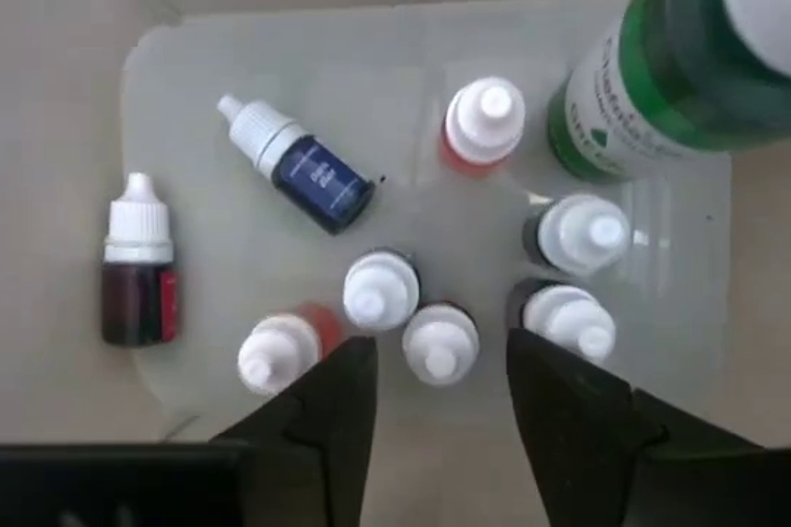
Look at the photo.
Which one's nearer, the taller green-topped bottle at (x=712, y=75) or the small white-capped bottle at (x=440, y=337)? taller green-topped bottle
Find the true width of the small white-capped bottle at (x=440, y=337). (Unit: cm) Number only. 2
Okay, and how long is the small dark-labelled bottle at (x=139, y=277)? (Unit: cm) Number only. 5
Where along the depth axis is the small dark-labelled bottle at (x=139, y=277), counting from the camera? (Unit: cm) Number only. 13
